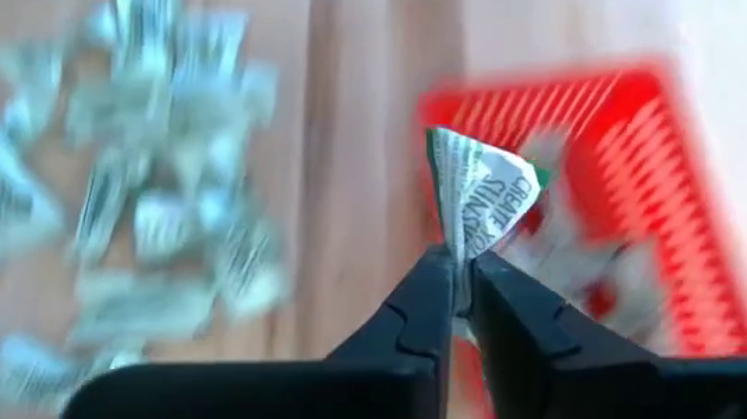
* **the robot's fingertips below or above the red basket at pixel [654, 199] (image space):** below
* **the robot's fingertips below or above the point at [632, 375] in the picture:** above
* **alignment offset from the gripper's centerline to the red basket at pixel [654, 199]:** 9.4 cm to the right, then 2.2 cm down
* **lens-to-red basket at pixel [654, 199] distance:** 20.4 cm
